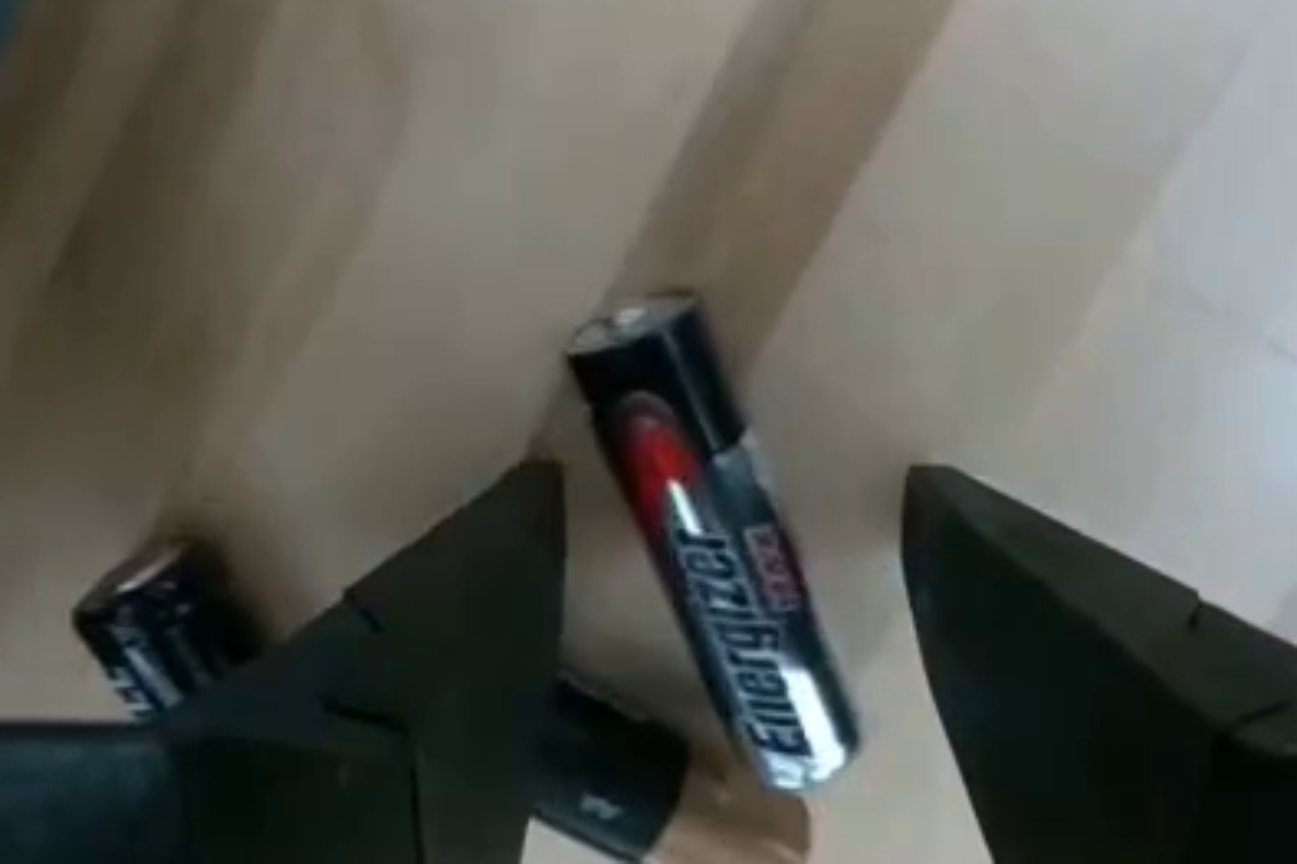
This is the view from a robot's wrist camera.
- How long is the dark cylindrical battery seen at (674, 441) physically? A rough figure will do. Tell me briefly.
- Probably 6 cm.
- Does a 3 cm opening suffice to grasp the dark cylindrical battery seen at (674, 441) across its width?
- Yes.
